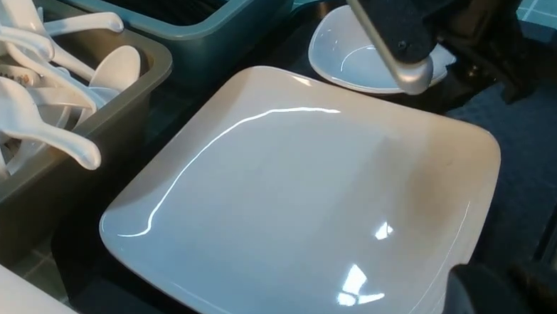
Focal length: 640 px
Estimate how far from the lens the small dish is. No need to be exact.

24 inches

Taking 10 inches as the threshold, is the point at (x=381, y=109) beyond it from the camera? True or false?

true

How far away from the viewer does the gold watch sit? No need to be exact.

not in the image

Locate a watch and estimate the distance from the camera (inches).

no watch visible

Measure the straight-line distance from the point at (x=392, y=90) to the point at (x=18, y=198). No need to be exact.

13 inches

